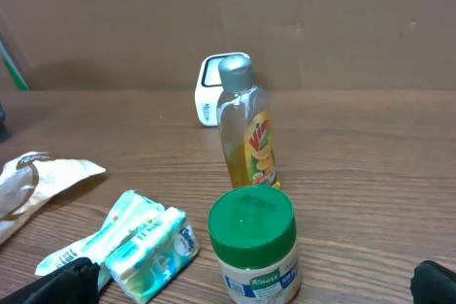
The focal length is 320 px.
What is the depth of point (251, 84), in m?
0.30
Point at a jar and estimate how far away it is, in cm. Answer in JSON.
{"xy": [252, 248], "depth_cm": 20.9}
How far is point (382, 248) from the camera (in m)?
0.29
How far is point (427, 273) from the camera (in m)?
0.09
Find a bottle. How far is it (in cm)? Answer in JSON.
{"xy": [247, 127], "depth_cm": 30.2}
